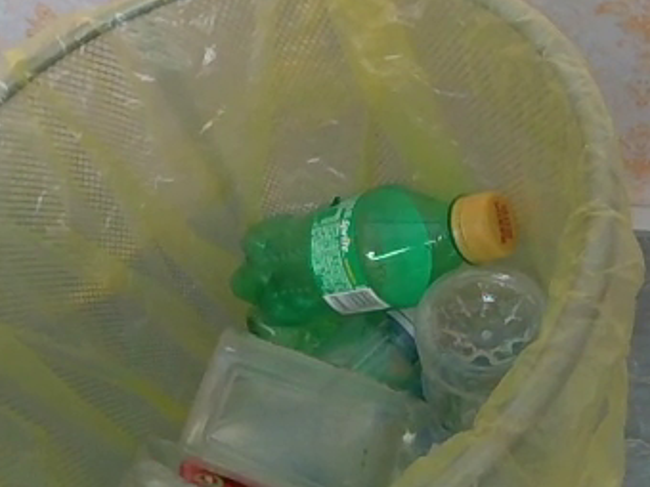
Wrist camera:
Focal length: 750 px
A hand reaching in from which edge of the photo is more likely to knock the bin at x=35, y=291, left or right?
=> left
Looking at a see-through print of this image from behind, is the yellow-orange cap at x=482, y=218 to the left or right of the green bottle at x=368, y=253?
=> left
